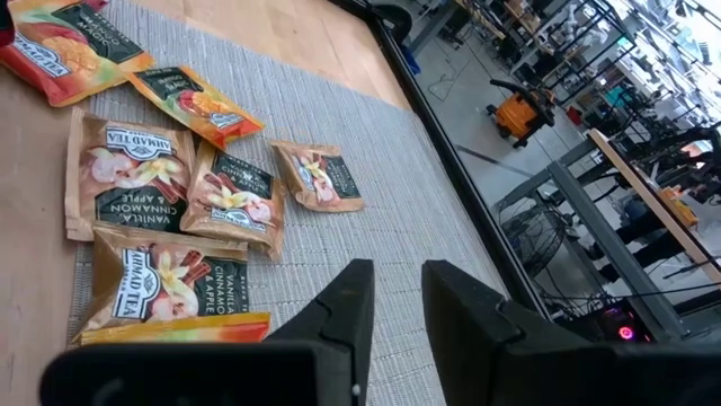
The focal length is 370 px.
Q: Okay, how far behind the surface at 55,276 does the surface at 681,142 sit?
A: ~2.10 metres
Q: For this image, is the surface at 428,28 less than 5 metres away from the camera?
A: yes
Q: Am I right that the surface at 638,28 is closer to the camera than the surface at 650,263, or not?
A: no
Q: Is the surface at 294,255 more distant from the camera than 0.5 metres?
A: no
